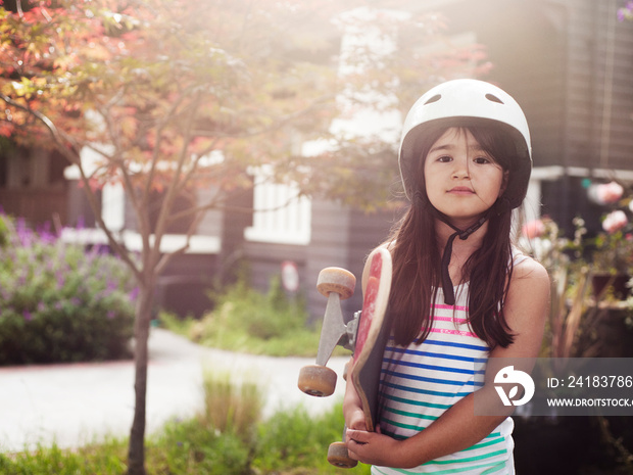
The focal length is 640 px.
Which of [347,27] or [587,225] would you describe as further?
[587,225]

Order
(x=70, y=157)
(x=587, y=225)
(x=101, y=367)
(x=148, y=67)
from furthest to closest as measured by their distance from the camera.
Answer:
(x=587, y=225)
(x=101, y=367)
(x=70, y=157)
(x=148, y=67)

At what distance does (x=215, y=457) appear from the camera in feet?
11.0

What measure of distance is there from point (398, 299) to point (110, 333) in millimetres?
5515

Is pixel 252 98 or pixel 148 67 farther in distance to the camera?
pixel 252 98

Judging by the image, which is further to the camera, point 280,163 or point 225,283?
point 225,283

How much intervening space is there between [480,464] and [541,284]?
470mm

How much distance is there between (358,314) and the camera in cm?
166

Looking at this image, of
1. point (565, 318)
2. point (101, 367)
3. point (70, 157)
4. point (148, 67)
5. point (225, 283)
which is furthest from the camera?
point (225, 283)

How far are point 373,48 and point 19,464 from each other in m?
2.82

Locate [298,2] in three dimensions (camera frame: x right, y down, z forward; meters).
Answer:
(-0.09, -1.20, 3.25)

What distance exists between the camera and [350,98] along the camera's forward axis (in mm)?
3574

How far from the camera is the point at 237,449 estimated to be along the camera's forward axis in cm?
338

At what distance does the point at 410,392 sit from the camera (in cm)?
158

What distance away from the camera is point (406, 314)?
160 cm

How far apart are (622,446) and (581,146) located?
5.29 meters

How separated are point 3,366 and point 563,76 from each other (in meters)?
7.07

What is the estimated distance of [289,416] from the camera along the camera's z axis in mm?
3970

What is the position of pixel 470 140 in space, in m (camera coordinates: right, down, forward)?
(0.40, -0.25, 1.65)

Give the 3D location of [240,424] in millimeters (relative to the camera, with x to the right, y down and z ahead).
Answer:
(-449, 1102, 3743)

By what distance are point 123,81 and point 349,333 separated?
1730 millimetres

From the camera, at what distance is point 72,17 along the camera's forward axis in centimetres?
264

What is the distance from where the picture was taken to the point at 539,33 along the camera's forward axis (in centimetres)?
807
